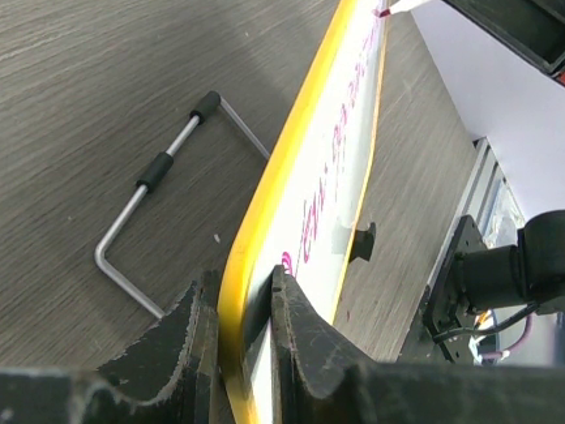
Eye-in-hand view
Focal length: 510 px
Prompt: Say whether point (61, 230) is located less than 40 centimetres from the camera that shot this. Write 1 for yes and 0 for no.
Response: 1

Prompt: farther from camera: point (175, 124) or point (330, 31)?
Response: point (175, 124)

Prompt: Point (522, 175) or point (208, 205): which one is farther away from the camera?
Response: point (522, 175)

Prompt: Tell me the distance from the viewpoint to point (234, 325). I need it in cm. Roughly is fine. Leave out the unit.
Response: 12

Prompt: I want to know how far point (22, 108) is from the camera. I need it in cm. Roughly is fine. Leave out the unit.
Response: 24

